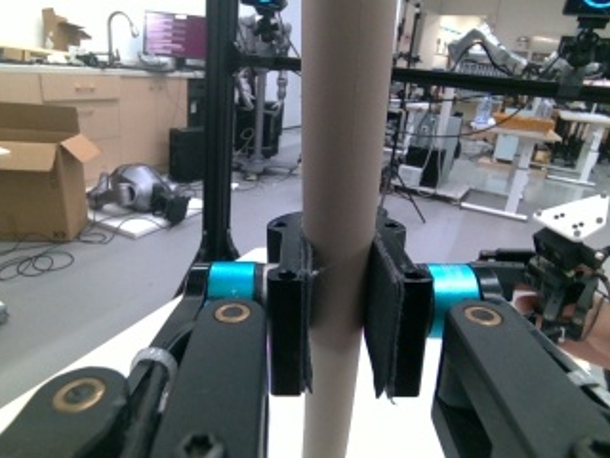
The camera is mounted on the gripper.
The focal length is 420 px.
Which lies at a shorter distance from the camera: the spot at pixel column 374, row 134 or the spot at pixel column 542, row 281? -> spot at pixel column 374, row 134
depth check: the spot at pixel column 456, row 203 beyond the spot at pixel column 189, row 210? (Y/N) -> Y.
Camera distance of the spot at pixel column 403, row 392? (in centimetres) Round it. Leave out the unit. -> 8
